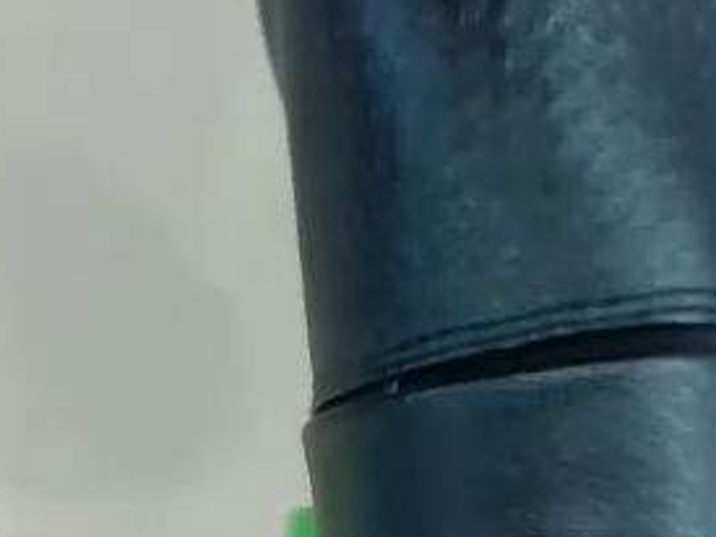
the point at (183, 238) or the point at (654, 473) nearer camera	the point at (654, 473)
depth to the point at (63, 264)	31 centimetres
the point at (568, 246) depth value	10 centimetres
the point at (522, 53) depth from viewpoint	11 centimetres
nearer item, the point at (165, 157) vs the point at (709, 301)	the point at (709, 301)
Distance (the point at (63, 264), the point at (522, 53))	24 centimetres
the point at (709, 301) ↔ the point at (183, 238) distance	23 centimetres
